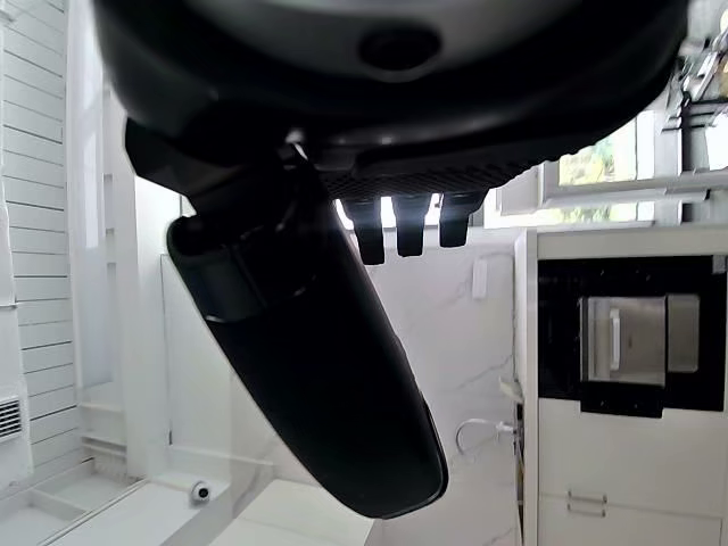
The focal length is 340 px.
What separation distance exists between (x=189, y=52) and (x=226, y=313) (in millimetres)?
40

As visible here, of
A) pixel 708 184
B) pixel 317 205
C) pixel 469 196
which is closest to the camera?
pixel 317 205

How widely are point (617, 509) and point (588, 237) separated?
3.101 feet

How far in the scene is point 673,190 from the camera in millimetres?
1126

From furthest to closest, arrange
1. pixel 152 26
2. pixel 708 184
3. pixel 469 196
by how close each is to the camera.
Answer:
pixel 708 184 → pixel 469 196 → pixel 152 26

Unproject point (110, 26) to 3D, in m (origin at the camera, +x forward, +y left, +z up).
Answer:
(0.040, 0.029, 0.030)

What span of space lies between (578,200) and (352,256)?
139.4 centimetres

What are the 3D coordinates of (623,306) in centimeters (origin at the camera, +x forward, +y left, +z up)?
(109.0, -83.2, -6.8)

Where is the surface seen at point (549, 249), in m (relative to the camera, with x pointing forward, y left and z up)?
(1.220, -0.667, 0.126)

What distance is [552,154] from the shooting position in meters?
0.058

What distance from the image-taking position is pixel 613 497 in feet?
3.867

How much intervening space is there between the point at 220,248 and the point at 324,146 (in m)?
0.025

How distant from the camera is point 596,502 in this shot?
1.195 metres

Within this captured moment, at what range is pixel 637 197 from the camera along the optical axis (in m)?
1.176

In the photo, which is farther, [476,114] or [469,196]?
[469,196]

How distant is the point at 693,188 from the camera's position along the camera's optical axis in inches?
43.71

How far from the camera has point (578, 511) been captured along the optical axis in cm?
121.5

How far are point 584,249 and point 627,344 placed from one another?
0.334m

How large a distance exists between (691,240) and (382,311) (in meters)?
1.469

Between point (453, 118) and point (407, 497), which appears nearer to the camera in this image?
point (453, 118)

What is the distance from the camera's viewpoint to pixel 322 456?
3.09 inches

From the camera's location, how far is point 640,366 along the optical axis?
1.081 metres

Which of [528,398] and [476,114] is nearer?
[476,114]
